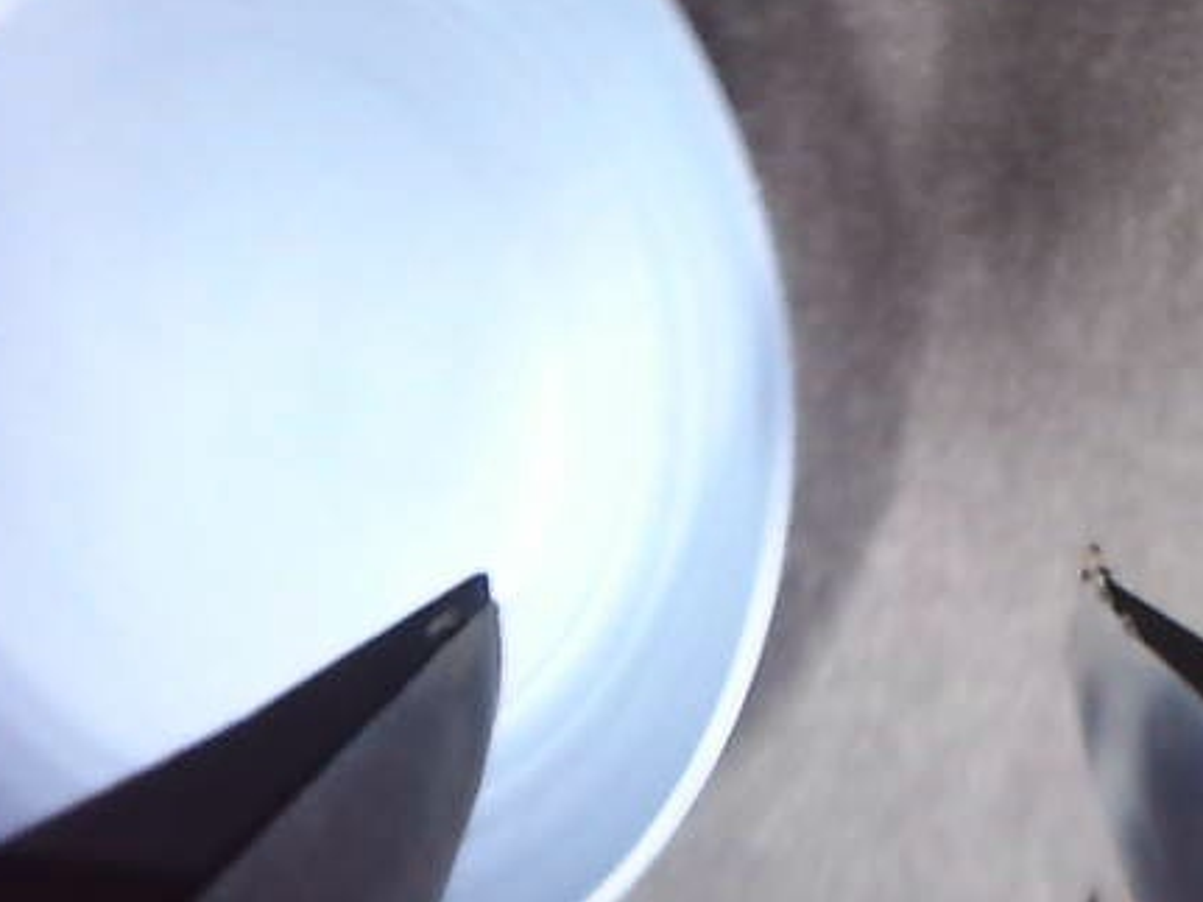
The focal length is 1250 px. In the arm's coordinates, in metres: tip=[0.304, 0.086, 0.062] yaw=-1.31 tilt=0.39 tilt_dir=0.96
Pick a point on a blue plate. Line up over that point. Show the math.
Blue plate: pixel (235, 314)
Going straight down, the gripper lands at: (874, 518)
Offset right in the picture ≈ -0.105 m
Offset up in the picture ≈ 0.028 m
Picture right, in the arm's axes = (cos(yaw), sin(yaw)) = (cos(-1.31), sin(-1.31)) = (0.258, -0.966)
Picture up, in the arm's axes = (-sin(yaw), cos(yaw)) = (0.966, 0.258)
Move = offset right · picture right + offset up · picture up = -0.105 · (0.258, -0.966) + 0.028 · (0.966, 0.258) = (0.000, 0.109) m
Goal = tip + move = (0.304, 0.086) + (0.000, 0.109) = (0.304, 0.195) m
Length of the move = √(0.000² + 0.109²) = 0.109 m
Lined up to begin with (within 0.02 m)? 0.109 ≥ 0.02, so no
